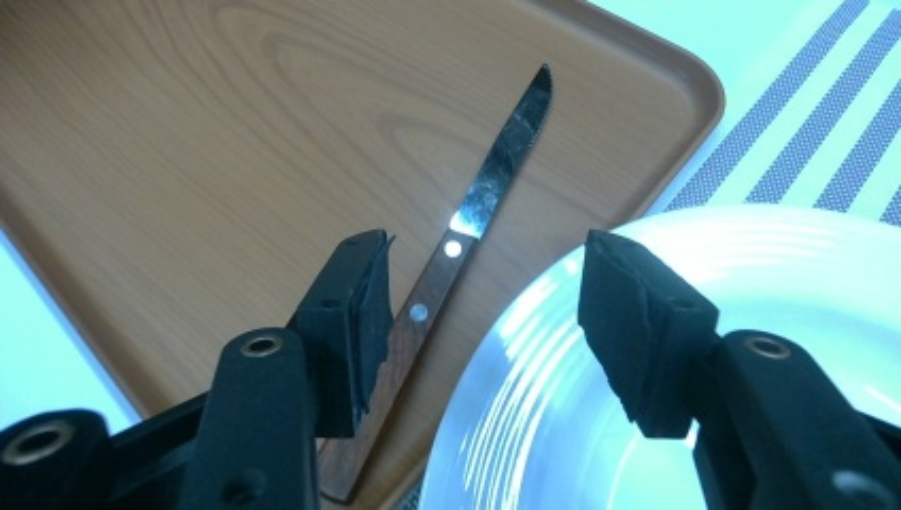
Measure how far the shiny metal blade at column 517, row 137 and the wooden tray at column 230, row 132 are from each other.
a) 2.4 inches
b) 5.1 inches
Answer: b) 5.1 inches
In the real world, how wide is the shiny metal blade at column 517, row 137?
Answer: 0.6 inches.
